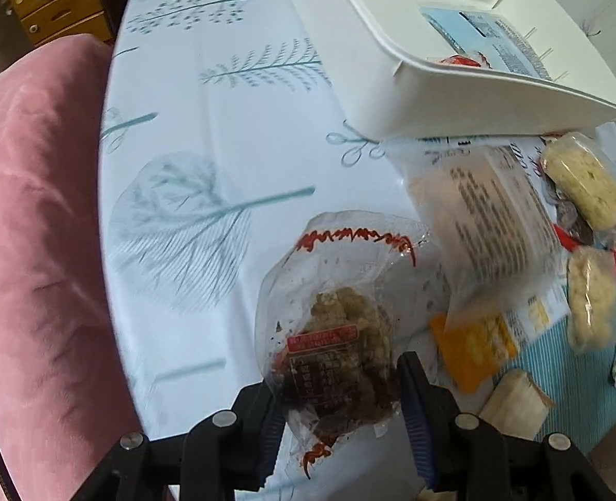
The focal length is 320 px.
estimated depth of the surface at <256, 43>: 21.8cm
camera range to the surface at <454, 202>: 15.9cm
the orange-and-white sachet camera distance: 16.2cm
